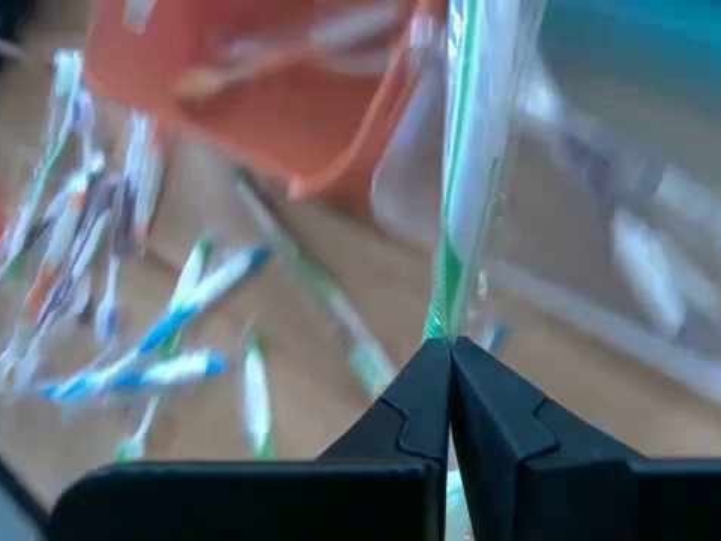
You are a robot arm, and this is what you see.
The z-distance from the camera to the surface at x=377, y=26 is 27 cm.
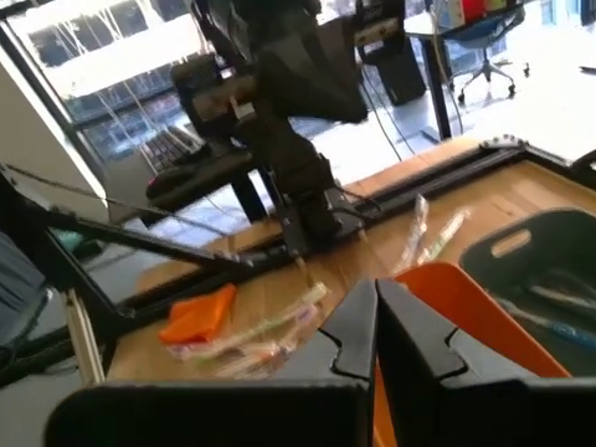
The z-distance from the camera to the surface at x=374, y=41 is 31 cm.
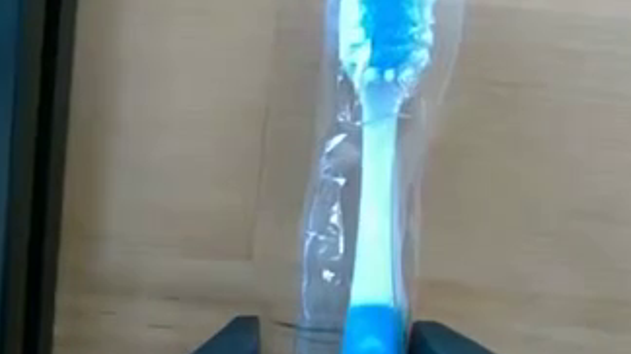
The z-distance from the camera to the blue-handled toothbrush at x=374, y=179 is 10 cm.
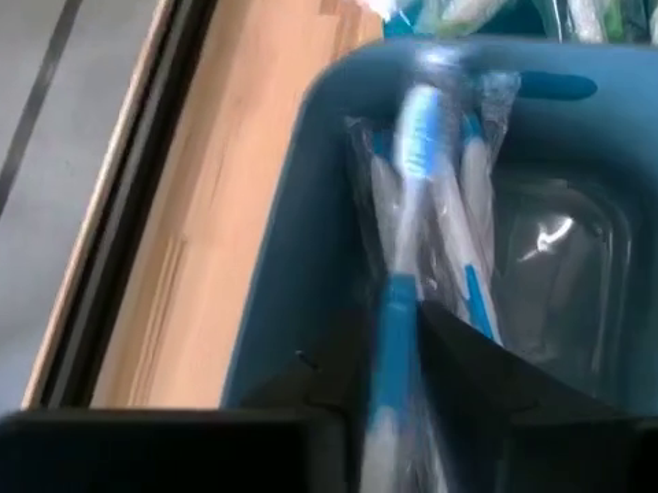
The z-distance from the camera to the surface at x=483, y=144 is 15 cm.
